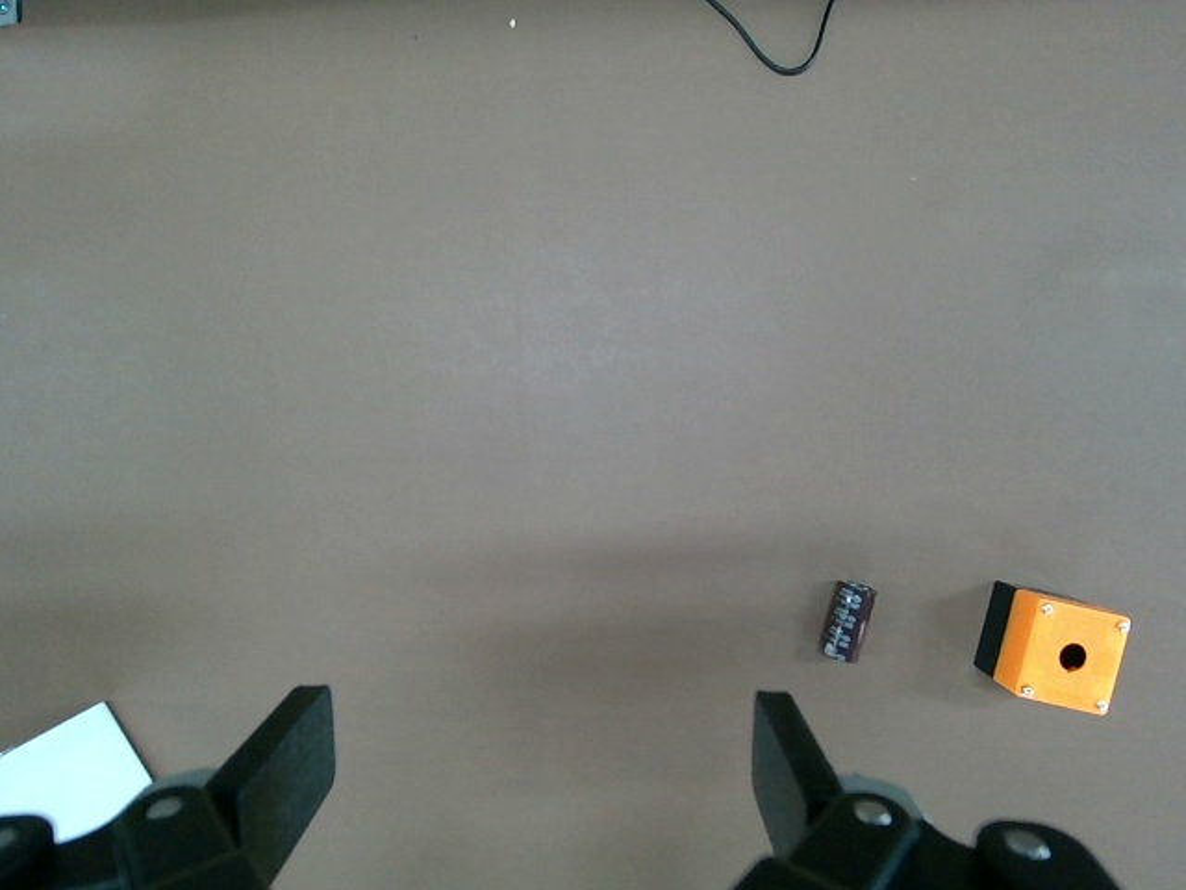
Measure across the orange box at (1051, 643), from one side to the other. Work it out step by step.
Physical size ≈ 7.9 cm
Edges: (1038, 699), (1063, 598)
Size in pixels = √((1063 − 1038)² + (699 − 598)²) = 104 px
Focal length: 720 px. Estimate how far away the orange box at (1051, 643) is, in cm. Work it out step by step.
Depth = focal length × physical size ÷ size in pixels = 720 × 7.9 ÷ 104 = 54.7 cm
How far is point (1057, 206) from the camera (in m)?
0.585
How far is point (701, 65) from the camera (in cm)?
58.2
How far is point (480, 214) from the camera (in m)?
0.590
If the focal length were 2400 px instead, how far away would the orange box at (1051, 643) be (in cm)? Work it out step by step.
Depth = focal length × physical size ÷ size in pixels = 2400 × 7.9 ÷ 104 = 182.3 cm
